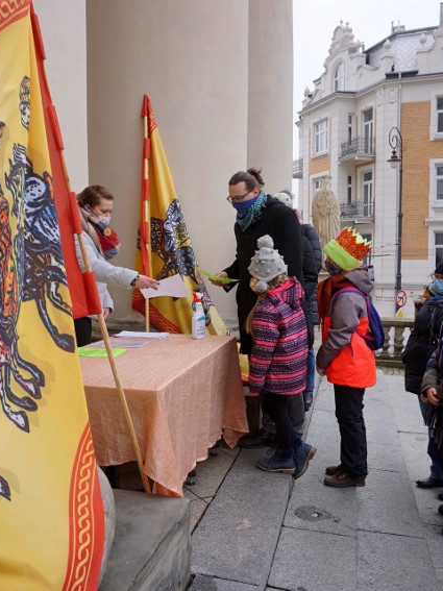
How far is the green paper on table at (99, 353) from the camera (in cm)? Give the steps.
Endpoints: (77, 351), (125, 352)
Real size: about 32.6 cm
Apparent size = sqrt((125 - 77)^2 + (352 - 351)^2) = 48 px
Focal length: about 580 px
Depth = focal length * real size / apparent size = 580 * 32.6 / 48 = 393.9 cm
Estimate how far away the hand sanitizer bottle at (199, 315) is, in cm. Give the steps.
Endpoints: (198, 292), (198, 338)
Real size: about 37.1 cm
Apparent size = 338 - 292 = 46 px
Depth = focal length * real size / apparent size = 580 * 37.1 / 46 = 467.8 cm
